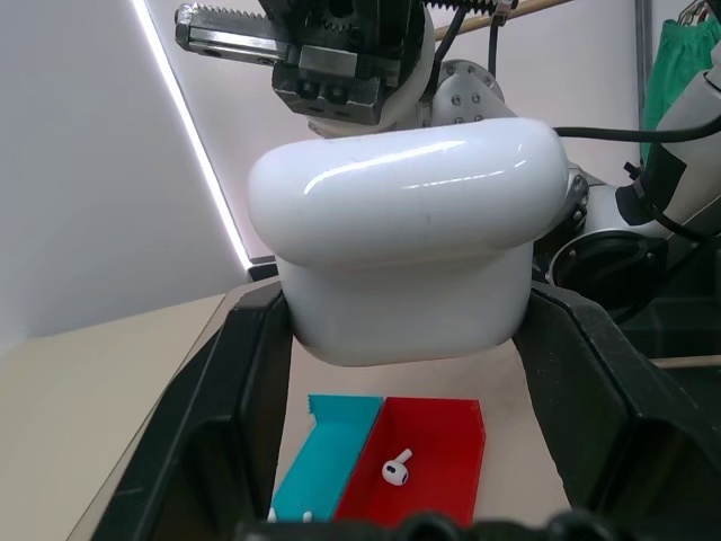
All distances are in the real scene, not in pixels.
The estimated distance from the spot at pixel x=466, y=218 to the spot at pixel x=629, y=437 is 4 cm.
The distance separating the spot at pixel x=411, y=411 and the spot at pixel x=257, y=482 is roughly 29 cm.
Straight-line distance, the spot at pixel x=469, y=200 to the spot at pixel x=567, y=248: 25 cm.
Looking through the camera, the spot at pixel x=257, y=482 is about 7 cm away.
